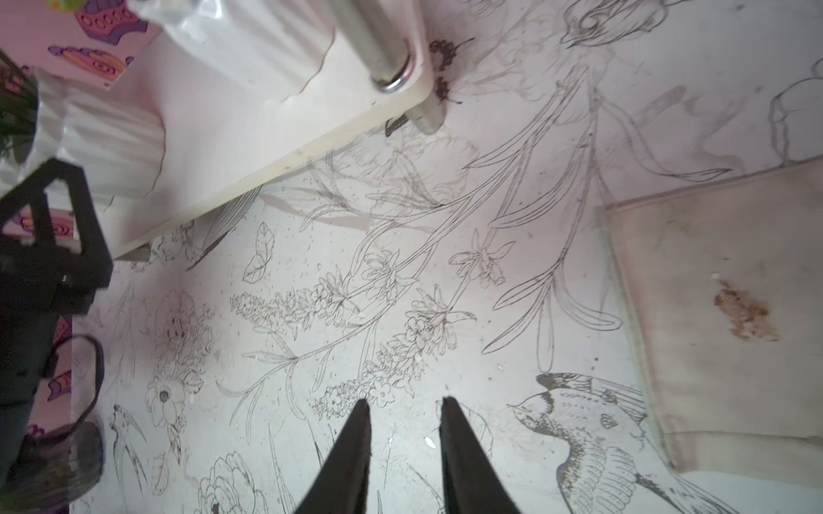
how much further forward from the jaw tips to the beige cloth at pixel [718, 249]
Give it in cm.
Estimated 6.6 cm.
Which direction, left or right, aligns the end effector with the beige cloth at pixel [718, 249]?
My answer: right.
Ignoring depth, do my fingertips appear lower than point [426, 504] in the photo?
No.
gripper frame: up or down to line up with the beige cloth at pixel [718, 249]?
The gripper should go up.
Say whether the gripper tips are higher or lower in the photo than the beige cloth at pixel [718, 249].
The gripper tips are lower in the photo.
